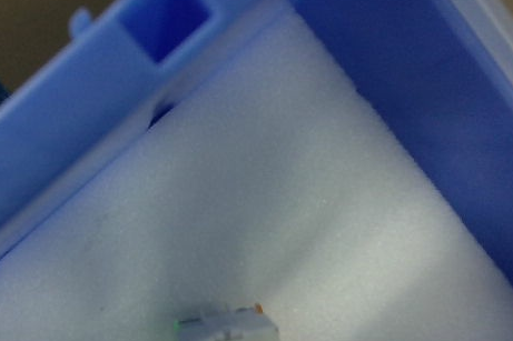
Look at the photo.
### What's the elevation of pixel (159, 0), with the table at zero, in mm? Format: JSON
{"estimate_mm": 134}

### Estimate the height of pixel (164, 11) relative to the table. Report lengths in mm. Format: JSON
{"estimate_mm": 133}

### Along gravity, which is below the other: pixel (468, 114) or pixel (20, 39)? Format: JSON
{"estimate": "pixel (20, 39)"}

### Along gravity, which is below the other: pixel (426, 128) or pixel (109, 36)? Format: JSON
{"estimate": "pixel (426, 128)"}

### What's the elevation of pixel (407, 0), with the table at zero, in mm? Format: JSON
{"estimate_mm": 56}

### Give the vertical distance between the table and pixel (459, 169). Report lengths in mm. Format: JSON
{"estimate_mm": 27}

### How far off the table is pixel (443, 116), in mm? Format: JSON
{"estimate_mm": 37}

